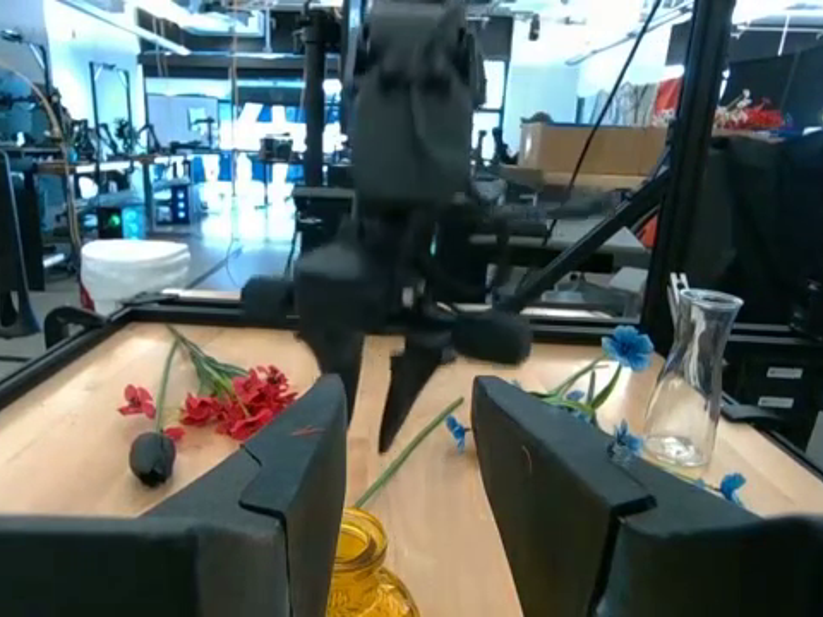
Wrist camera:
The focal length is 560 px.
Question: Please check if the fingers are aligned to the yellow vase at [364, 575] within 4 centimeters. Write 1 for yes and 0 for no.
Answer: 0

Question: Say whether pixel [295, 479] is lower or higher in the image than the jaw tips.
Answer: lower

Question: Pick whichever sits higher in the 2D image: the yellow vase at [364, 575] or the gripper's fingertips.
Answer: the gripper's fingertips

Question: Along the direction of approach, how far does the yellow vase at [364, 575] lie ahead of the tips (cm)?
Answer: 4.6 centimeters

